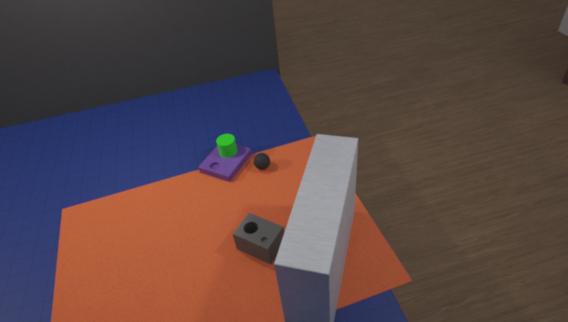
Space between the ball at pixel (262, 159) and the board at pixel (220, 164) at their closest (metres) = 0.025
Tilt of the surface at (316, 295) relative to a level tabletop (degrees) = 90
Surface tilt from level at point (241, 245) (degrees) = 90
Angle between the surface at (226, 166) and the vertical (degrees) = 90
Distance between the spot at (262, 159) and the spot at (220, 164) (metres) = 0.093
